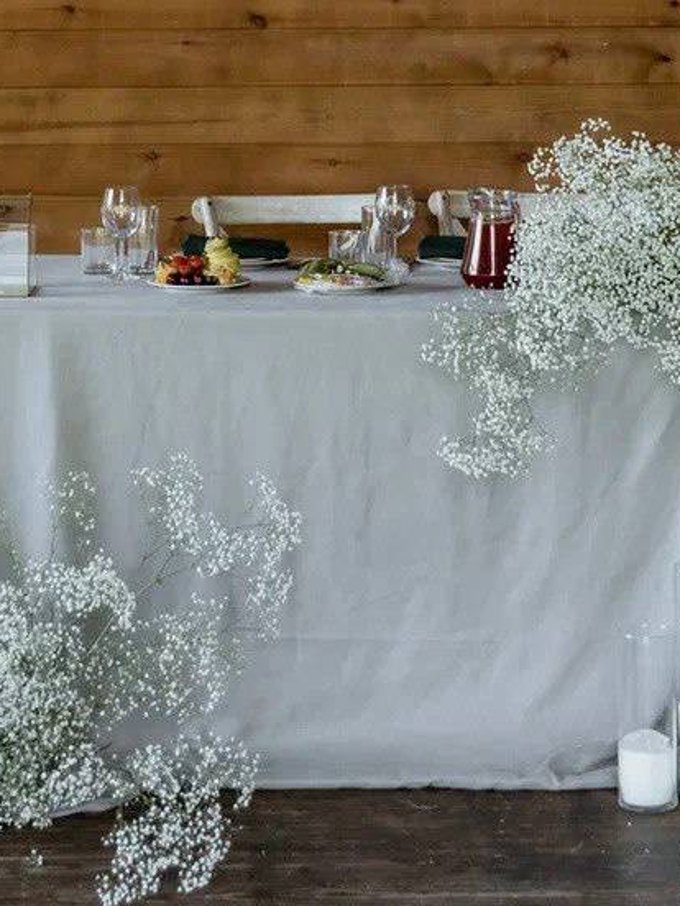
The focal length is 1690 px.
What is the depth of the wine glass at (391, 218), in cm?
285.5
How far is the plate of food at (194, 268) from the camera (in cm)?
269.3
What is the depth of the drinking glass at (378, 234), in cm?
286.5
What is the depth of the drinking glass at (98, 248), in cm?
289.5
